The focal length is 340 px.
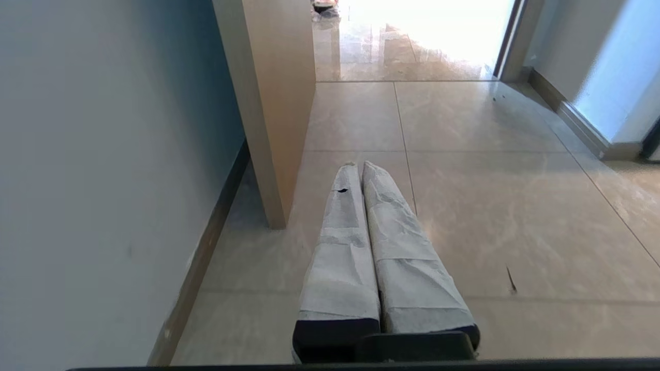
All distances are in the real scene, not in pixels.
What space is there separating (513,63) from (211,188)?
1.538 m

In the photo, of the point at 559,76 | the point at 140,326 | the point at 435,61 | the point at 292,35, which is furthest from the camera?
the point at 435,61

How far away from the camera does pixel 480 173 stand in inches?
46.74

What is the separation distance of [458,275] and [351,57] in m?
1.535

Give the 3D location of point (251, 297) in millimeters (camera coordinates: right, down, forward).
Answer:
(-200, 284, 852)

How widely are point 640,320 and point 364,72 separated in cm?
151.7

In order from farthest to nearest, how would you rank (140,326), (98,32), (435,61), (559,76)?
(435,61) → (559,76) → (140,326) → (98,32)

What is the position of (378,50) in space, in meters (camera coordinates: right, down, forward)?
(0.294, -0.825, 2.079)

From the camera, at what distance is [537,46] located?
1601mm

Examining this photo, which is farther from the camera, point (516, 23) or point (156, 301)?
point (516, 23)

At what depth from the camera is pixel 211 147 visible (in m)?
0.986

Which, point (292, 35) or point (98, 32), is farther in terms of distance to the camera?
point (292, 35)

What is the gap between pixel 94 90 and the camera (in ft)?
1.736

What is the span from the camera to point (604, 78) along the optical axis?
1.209m

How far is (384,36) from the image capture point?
2.268 meters

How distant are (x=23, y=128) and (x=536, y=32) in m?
1.874

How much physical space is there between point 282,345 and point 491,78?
164.0 centimetres

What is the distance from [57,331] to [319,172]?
862mm

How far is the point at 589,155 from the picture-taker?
1.242m

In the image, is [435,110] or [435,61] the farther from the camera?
[435,61]

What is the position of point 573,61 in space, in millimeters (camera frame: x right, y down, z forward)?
(992, -506, 1372)

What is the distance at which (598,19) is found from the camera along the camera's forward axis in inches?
49.02

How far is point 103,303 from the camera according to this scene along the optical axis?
55.4 centimetres
